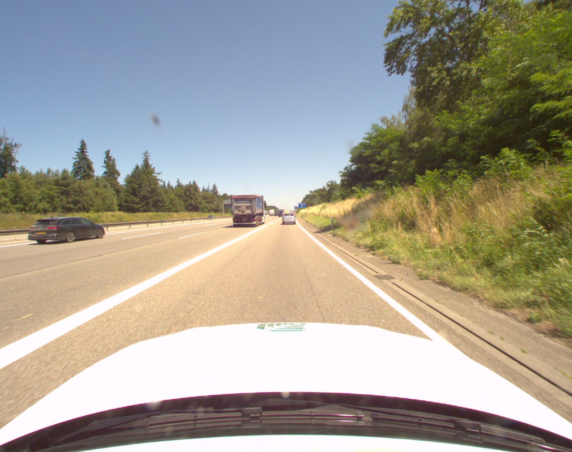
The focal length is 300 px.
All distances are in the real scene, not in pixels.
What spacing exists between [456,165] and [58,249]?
58.6 feet

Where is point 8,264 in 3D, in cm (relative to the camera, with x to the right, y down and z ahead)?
(-875, 117, 936)

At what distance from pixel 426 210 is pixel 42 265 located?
12964 mm

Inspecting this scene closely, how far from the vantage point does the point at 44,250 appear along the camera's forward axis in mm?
12790

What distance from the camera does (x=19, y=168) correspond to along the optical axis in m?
69.5

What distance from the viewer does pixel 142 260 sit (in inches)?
388

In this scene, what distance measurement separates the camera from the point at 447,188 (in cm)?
1010

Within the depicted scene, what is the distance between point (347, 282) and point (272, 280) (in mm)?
1622

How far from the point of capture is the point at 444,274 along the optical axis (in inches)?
252

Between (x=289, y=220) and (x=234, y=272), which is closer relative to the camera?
(x=234, y=272)

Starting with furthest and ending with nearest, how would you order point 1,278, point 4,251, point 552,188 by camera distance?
point 4,251, point 1,278, point 552,188

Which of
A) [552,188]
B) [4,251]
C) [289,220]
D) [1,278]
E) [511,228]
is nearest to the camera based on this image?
[511,228]

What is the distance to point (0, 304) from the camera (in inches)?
202

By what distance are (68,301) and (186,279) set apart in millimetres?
2239

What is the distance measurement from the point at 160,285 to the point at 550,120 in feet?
39.0

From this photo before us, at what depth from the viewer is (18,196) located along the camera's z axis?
62.8 meters

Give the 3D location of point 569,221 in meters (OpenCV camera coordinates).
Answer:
(5.15, -0.08, 5.65)

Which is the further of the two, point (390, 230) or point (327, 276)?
point (390, 230)

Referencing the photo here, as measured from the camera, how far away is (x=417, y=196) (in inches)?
511

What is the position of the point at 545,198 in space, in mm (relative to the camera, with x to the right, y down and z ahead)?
(4888, -521, 5823)

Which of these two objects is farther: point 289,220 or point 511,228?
point 289,220

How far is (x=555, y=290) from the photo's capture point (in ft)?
13.9

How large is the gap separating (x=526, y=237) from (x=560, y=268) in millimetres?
802
